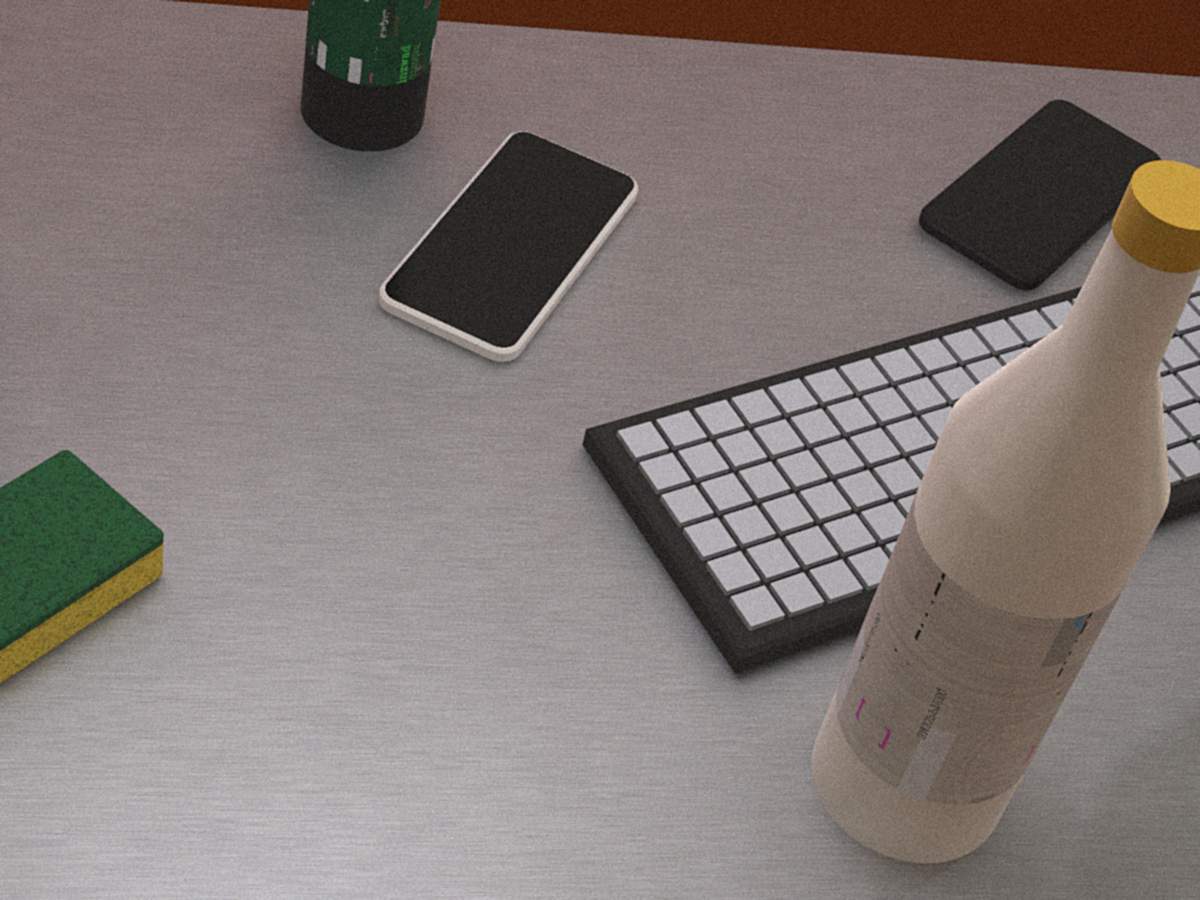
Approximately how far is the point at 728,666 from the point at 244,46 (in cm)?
42.1

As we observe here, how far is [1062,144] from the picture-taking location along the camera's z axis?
113.4cm

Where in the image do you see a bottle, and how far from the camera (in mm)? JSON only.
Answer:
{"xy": [1014, 551], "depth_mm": 705}

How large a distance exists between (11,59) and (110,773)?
0.41m

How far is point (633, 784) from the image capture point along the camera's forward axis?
836mm

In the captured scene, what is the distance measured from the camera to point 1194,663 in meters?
0.92

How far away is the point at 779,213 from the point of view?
1074mm

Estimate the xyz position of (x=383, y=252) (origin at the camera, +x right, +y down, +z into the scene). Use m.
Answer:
(-0.099, -0.090, 1.009)

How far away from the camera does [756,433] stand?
948 millimetres

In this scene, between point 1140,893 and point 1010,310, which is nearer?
point 1140,893

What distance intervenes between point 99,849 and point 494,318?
31.0cm

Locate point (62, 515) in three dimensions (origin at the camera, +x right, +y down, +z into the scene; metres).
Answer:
(-0.205, 0.025, 0.844)

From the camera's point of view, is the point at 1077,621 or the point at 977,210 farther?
the point at 977,210

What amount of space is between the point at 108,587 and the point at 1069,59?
203.0 cm

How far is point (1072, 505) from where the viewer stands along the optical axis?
2.270 ft

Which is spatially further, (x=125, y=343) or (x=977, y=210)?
(x=977, y=210)

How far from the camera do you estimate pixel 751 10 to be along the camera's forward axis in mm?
2613

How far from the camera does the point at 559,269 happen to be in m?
1.01
